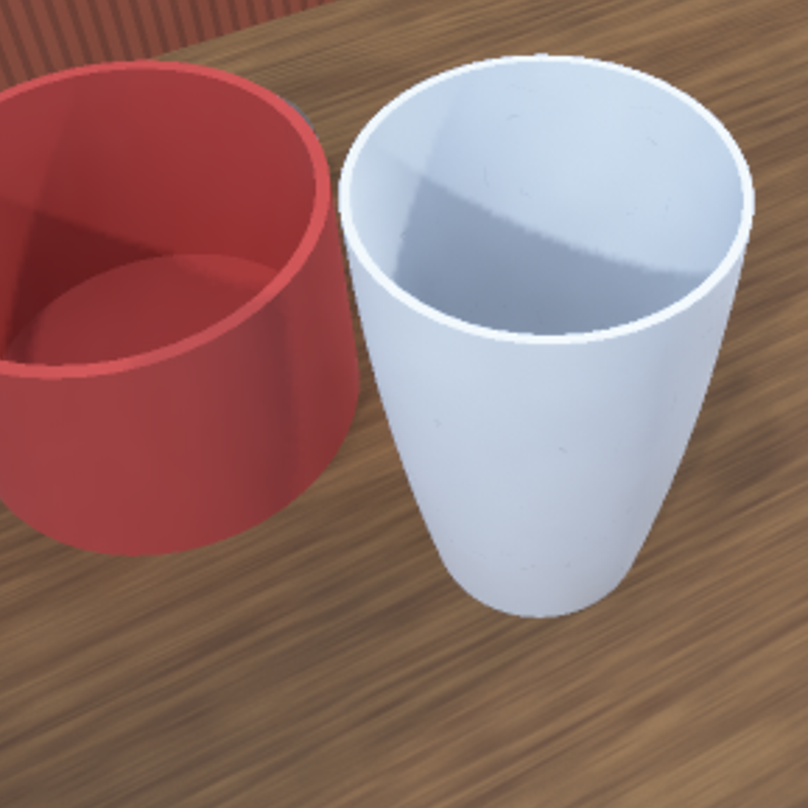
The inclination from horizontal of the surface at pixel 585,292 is 84 degrees.
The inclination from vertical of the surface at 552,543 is 7 degrees.
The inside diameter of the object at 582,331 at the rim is 76 mm.
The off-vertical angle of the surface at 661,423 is 4 degrees.
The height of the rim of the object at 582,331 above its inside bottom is 118 mm.
